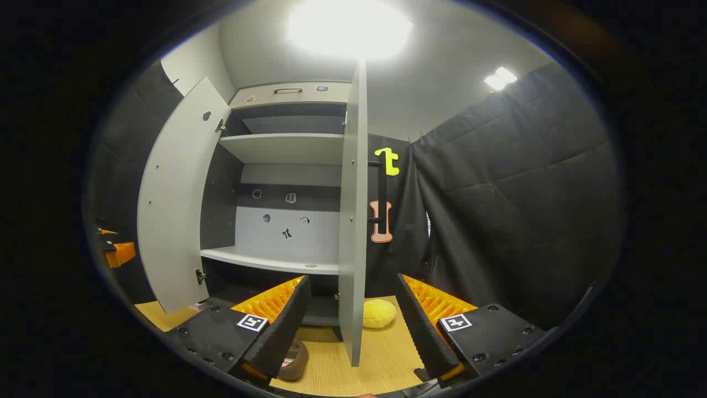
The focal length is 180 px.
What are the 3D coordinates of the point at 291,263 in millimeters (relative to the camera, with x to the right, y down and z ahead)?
(-195, 216, 500)

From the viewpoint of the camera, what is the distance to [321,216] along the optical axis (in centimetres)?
75.6

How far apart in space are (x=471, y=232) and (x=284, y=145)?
1.049 m

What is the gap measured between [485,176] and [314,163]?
35.77 inches

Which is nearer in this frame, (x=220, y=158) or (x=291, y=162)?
(x=220, y=158)

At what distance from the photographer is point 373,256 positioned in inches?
48.24

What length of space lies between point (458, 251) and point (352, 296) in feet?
3.139

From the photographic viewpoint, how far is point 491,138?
71.4 centimetres

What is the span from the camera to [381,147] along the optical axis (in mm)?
1454

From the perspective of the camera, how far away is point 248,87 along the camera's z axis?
0.513 m

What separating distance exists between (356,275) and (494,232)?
87.0cm

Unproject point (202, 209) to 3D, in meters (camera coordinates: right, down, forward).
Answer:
(-0.513, 0.026, 0.441)

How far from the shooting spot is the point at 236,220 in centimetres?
70.3

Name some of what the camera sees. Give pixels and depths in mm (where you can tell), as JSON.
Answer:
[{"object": "wooden floor", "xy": [380, 354]}, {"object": "yellow slipper", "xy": [379, 313], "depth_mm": 591}]

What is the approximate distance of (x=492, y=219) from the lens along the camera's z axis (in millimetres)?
714

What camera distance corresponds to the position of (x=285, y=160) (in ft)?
2.406

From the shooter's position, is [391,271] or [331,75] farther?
[391,271]

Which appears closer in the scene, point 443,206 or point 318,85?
point 318,85
